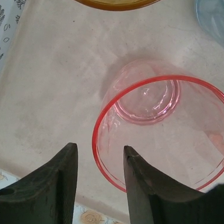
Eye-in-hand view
The side-to-side move that centers the gripper on the tray @ x=48, y=84 is 4.9 centimetres left.
Only counting the approach direction, the tray @ x=48, y=84 is forward of the fingertip plane by 8.1 centimetres.
